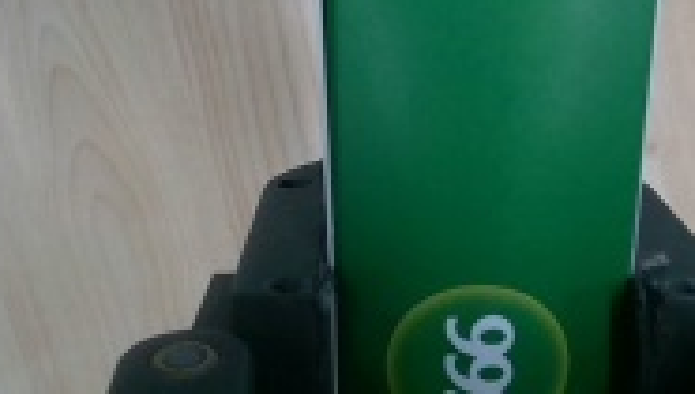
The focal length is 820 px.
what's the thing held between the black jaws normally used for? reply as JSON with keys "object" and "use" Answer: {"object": "box", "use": "packaging and holding a product"}
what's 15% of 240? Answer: 15% of 240 is 36.
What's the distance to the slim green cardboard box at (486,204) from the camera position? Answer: 78 mm
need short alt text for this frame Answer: Green box between black gripper jaws
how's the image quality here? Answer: soft, a bit blurry and dim
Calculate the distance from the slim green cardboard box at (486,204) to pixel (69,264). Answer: 274 mm
